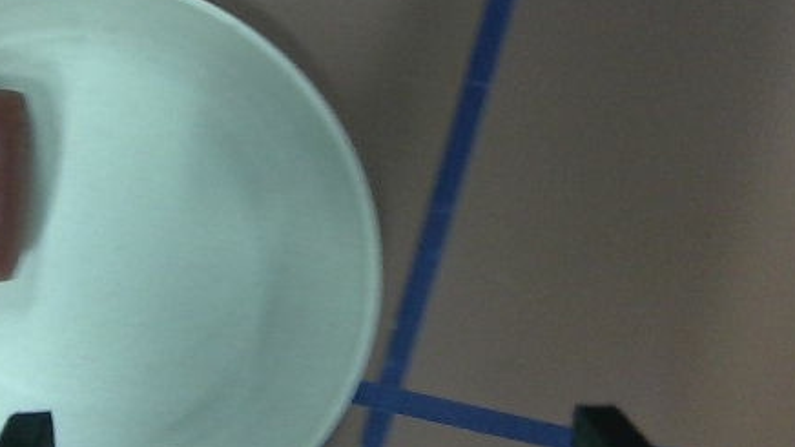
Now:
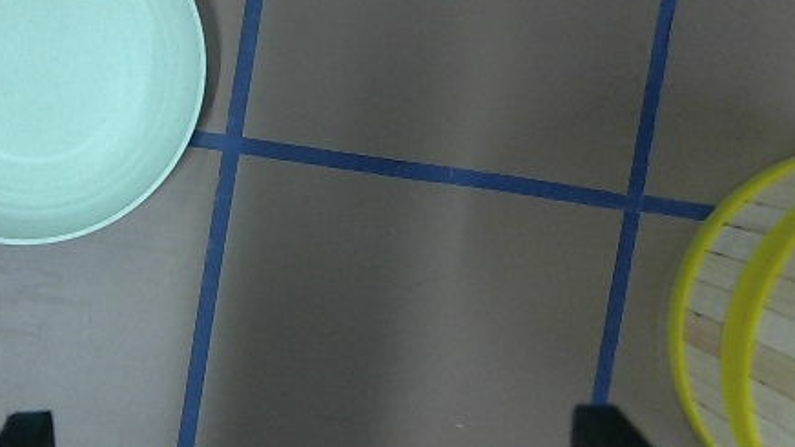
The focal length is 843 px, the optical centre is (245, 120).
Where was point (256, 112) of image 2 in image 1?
[428, 353]
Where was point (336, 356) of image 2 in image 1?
out of view
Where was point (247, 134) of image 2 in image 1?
[409, 385]
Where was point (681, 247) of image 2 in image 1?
out of view
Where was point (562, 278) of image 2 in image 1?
out of view
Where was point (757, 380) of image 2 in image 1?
out of view
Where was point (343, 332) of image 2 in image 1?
out of view
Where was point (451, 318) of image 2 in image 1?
out of view
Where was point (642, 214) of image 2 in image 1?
out of view
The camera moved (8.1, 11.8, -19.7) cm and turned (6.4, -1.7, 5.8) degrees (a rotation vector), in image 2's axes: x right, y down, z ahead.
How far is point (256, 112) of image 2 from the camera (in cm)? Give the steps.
In image 1: (428, 353)
Lens distortion: small
Corrected for the turn = (428, 353) rotated by (-6.4, 1.7, -5.8) degrees = (490, 438)
Shift in y = 438 - 112 = 326 px
Pixels from centre = 438 - 120 = 318 px
Depth = (focal length × move down - pixels from centre × move ahead) / shift = (843 × 11.8 - 318 × (-19.7)) / 326 = (9947.4 - (-6264.6)) / 326 = 16212 / 326 = 49.7 cm
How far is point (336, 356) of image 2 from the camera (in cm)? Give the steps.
In image 1: out of view, so can't triangulate
Estimated depth ≈ 50.5 cm
